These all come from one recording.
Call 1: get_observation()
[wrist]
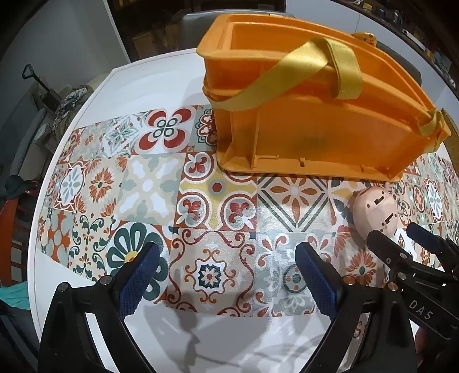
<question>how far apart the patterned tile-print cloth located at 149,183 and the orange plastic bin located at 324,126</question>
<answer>8.2 in</answer>
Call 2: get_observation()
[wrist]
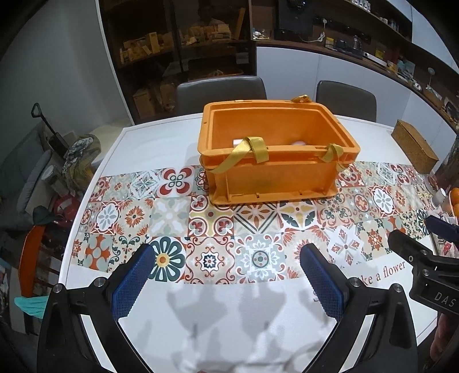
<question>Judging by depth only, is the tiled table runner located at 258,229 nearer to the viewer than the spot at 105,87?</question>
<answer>yes</answer>
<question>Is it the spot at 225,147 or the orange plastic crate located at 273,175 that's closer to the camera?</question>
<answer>the orange plastic crate located at 273,175</answer>
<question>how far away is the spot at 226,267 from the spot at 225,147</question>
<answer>11.7 in</answer>
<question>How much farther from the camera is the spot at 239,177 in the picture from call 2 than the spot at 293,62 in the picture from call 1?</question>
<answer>9.5 in</answer>
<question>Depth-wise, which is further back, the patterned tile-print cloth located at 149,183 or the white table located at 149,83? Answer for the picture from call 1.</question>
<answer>the white table</answer>
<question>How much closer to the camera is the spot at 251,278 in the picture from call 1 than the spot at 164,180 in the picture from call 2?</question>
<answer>10.5 in</answer>
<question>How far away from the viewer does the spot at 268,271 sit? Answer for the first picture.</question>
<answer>6.5 in</answer>
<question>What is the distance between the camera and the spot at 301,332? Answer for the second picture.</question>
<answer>8.3 in</answer>
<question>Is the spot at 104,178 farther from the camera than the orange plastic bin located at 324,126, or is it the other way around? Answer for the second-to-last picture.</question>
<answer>the spot at 104,178</answer>
